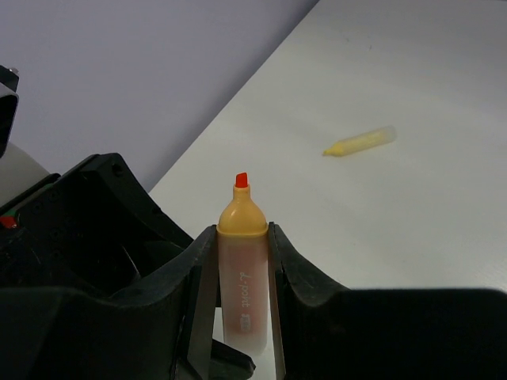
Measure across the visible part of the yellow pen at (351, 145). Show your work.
Real size ≈ 10.5 cm
Edge pixels: (323, 154), (395, 132)
Apparent size = √((395 - 323)² + (154 - 132)²) = 75 px
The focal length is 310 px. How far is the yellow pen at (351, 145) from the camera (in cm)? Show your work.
Distance from the camera = focal length × real size / apparent size = 310 × 10.5 / 75 = 43.4 cm
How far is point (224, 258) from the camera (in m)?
0.147
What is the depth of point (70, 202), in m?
0.145
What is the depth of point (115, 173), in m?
0.164
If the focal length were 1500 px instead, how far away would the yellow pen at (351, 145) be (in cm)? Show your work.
Distance from the camera = focal length × real size / apparent size = 1500 × 10.5 / 75 = 210.0 cm
